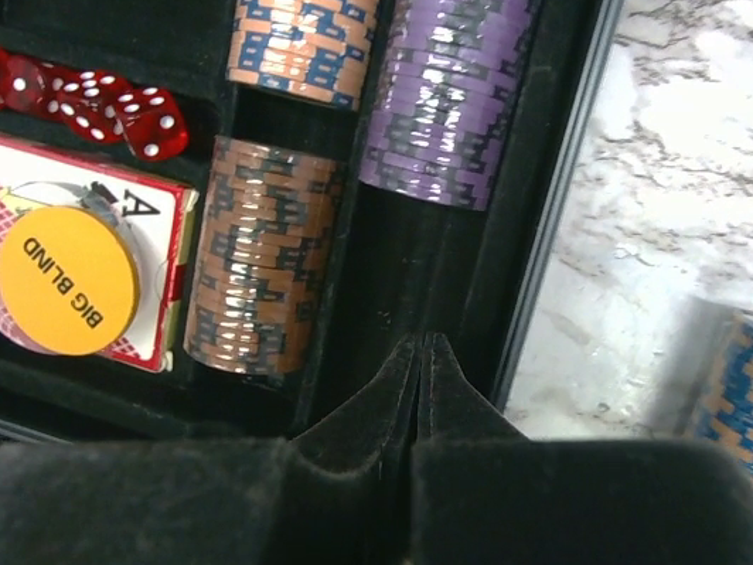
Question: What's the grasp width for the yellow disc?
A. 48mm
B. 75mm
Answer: A

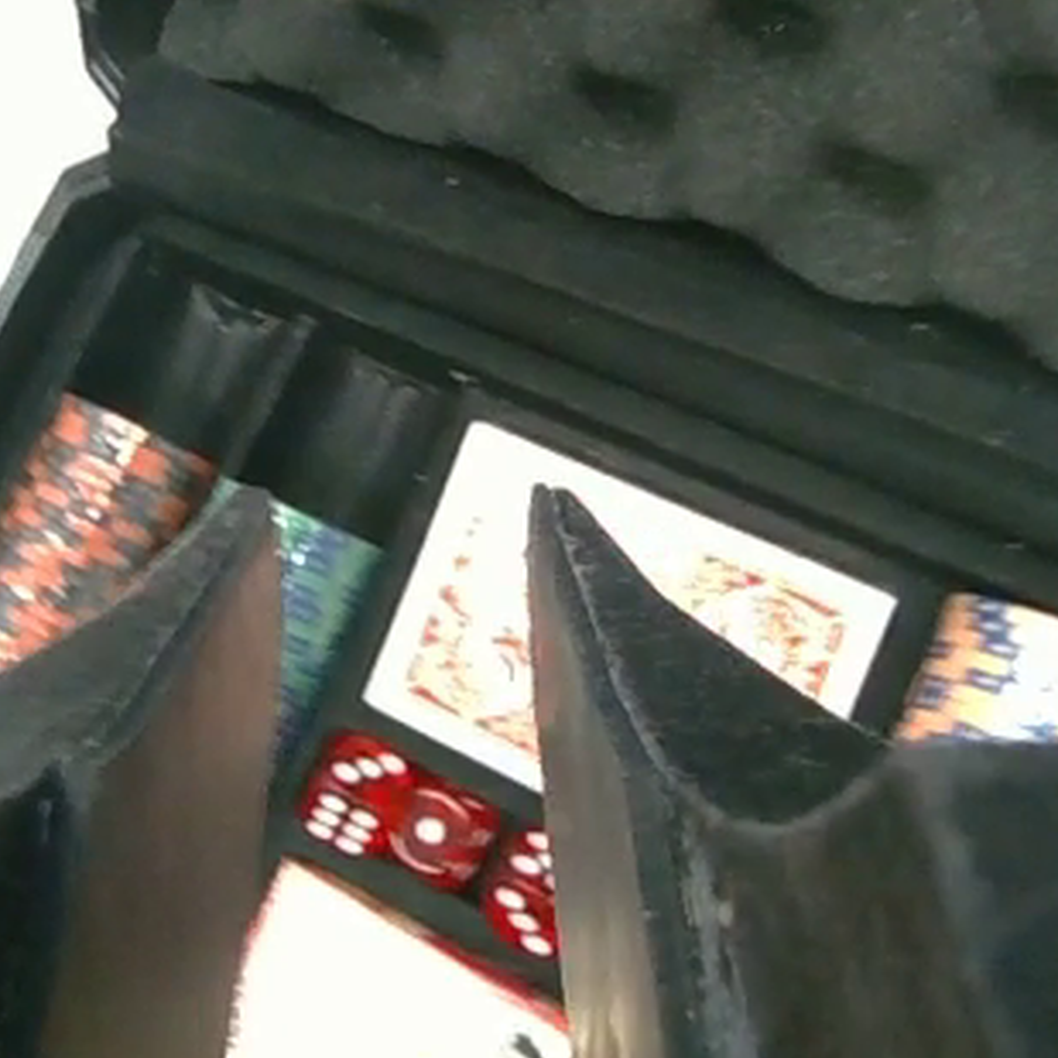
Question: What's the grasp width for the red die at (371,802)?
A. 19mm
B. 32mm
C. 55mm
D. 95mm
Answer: A

